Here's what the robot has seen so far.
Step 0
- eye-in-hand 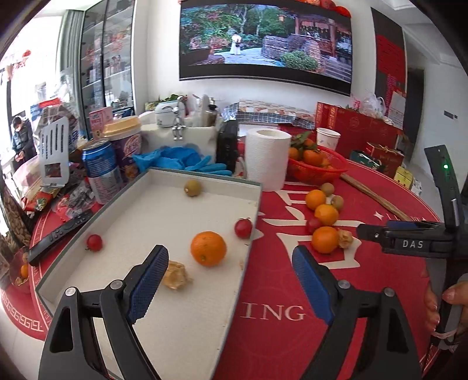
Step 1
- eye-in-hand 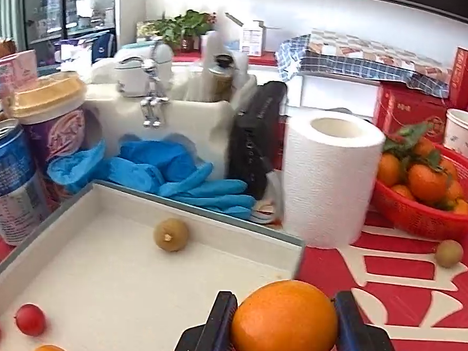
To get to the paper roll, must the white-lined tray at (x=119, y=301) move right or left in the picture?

right

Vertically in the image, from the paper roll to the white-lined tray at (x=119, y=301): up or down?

down

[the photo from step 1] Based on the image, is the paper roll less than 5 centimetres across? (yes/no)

no

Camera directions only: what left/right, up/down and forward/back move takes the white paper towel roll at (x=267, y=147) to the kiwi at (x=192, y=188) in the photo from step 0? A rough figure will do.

left: 12 centimetres, down: 6 centimetres, forward: 1 centimetre

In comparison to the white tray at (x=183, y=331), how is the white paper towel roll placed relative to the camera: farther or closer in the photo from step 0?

farther

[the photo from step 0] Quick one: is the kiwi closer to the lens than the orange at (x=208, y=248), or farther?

farther

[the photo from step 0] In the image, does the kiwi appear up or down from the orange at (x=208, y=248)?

up

